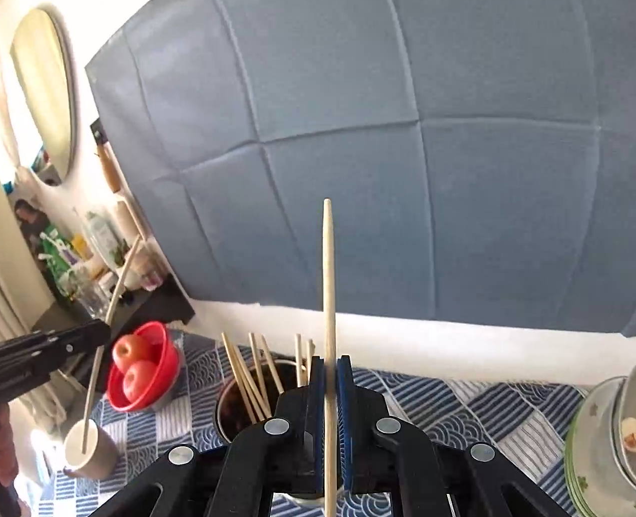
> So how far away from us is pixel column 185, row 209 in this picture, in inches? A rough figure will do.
About 21 in from the camera.
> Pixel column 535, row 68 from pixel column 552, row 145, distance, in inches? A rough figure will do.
It comes to 3 in.
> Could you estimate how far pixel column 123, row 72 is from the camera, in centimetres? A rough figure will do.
It's roughly 40 cm from the lens.
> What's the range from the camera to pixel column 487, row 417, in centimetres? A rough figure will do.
Around 31 cm.
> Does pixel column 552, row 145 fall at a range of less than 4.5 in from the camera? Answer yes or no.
no
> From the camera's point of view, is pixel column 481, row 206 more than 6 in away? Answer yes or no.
yes
